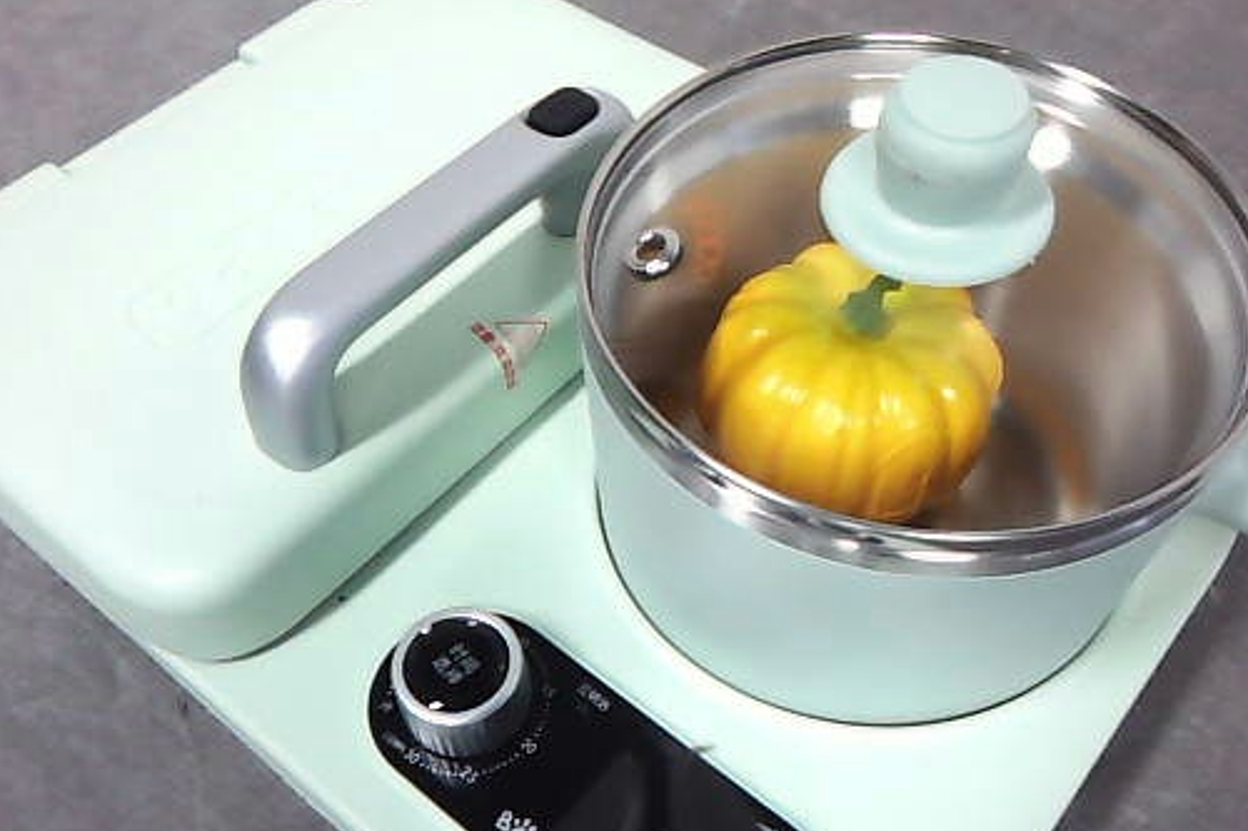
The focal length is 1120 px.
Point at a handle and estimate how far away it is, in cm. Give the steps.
Location: (545, 153)
Edges: (252, 425), (603, 92)
Size in pixels = sqrt((603 - 252)^2 + (425 - 92)^2) = 484 px
Physical size: about 13.6 cm
Depth = focal length * physical size / size in pixels = 1120 * 13.6 / 484 = 31.5 cm
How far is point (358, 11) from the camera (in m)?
0.41
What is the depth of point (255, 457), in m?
0.30
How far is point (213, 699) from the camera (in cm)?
29.7
